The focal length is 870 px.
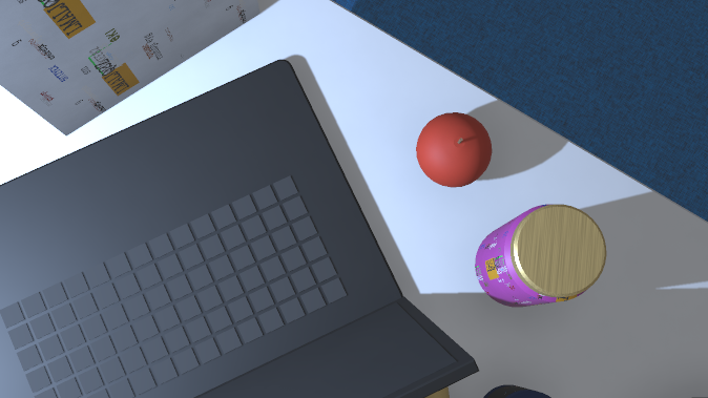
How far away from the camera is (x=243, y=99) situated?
74.0 cm

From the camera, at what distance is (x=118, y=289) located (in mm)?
712

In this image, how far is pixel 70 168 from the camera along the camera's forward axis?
72.6 centimetres

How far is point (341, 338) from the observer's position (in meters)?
0.68

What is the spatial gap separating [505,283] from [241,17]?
0.32 m

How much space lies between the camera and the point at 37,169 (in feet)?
2.38

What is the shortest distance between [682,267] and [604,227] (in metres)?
0.07

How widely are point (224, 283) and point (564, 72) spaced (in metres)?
1.14

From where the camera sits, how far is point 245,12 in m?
0.74

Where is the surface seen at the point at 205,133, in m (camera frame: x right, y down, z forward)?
(-0.127, -0.056, 0.735)

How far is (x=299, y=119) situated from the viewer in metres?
0.74

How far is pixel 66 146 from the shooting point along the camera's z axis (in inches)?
29.17

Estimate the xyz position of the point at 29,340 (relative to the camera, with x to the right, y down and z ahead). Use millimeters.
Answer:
(-264, 116, 702)

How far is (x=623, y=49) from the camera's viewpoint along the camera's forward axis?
1.69m

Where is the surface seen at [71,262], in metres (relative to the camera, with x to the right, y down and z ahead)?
(-0.234, 0.052, 0.714)

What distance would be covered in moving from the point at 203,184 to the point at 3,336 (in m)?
0.20
